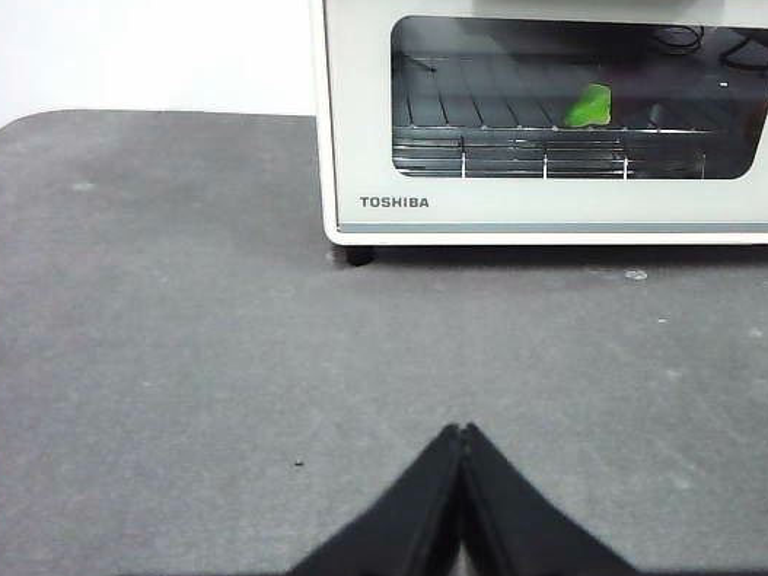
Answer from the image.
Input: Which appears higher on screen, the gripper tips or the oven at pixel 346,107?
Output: In the photo, the oven at pixel 346,107 appears higher than the gripper tips.
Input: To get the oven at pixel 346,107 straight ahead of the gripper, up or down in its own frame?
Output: The gripper should go up.
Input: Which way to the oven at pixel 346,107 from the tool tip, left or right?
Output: Left, judging by the image.
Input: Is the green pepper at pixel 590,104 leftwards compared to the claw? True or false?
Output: false
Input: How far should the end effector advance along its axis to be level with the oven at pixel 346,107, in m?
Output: Approximately 0.275 metres.
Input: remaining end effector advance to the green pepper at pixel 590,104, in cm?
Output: It's 29.9 centimetres.
